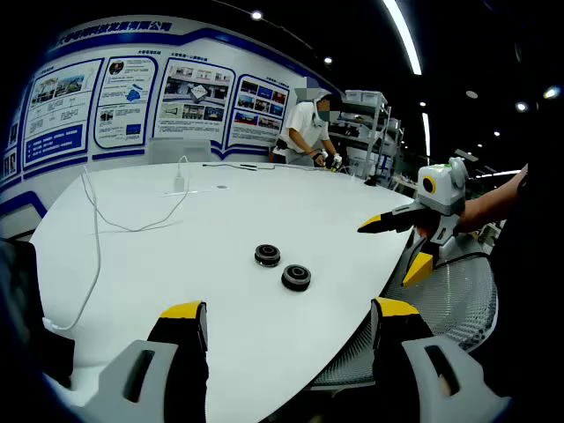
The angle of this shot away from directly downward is 69°.
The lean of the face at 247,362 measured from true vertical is 90°.
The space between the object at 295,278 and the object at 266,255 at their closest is 2.7 centimetres.
